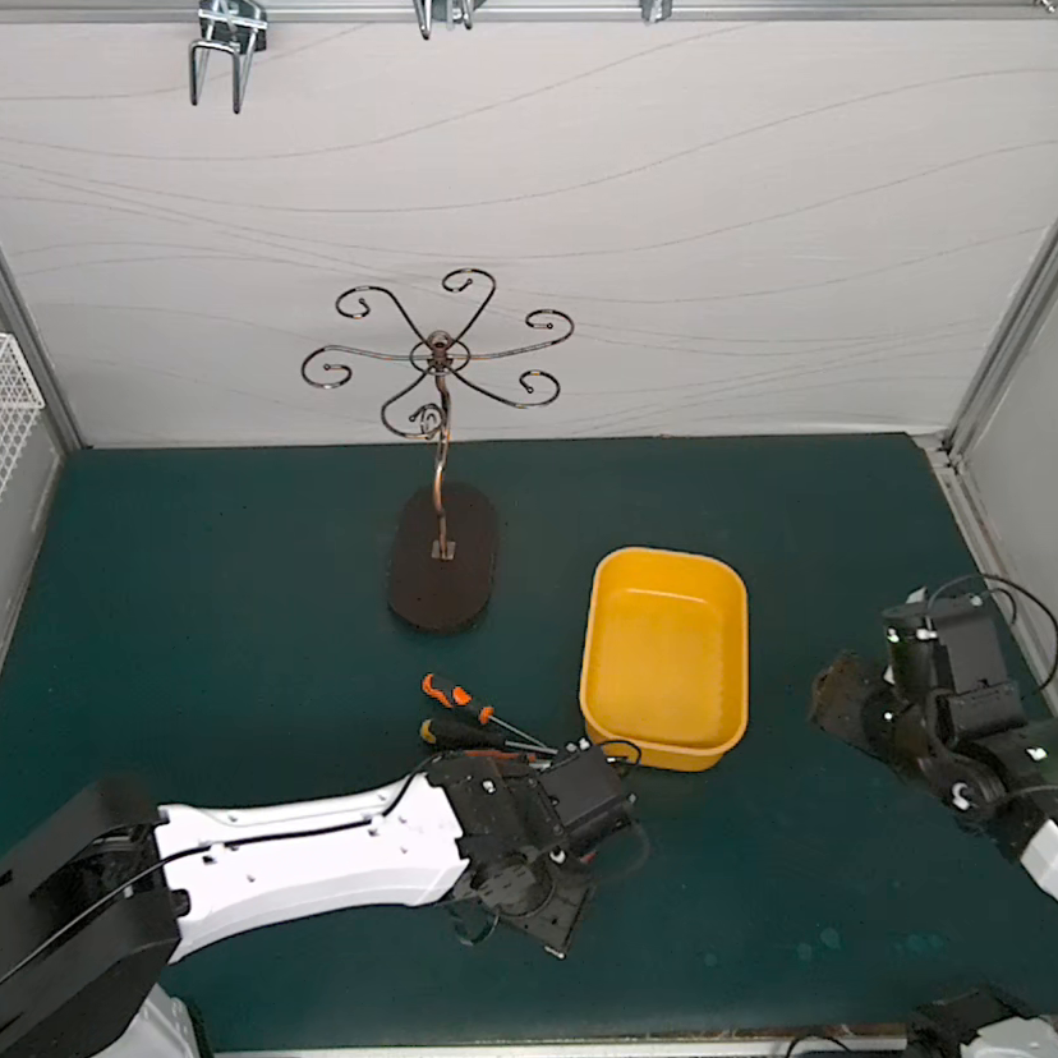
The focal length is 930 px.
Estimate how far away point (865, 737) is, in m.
0.713
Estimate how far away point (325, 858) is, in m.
0.496
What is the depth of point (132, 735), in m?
0.933
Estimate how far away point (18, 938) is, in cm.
45.2
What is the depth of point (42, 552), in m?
1.129
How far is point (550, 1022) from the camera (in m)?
0.792
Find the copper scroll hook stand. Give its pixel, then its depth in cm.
(419, 408), 79.6 cm
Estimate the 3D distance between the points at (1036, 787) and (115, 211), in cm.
97.7
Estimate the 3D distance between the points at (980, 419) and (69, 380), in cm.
116.7
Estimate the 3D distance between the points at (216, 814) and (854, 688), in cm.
48.2
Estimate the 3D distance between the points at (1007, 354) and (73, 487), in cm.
118.2
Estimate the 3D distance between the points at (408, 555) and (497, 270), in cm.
35.1
